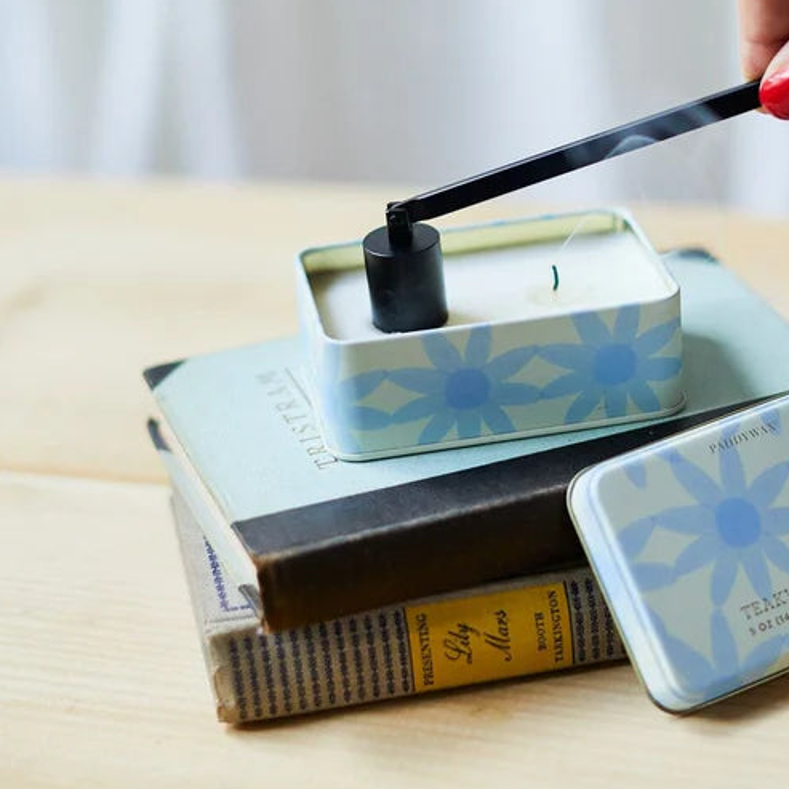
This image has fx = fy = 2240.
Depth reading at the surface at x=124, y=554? 78.9 cm
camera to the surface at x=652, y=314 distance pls 73.6 cm
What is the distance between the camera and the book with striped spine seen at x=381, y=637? 70.8 cm
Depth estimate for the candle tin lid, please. 72.2 cm
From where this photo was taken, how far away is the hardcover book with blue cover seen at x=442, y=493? 71.3 cm
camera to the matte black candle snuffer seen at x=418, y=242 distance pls 73.4 cm
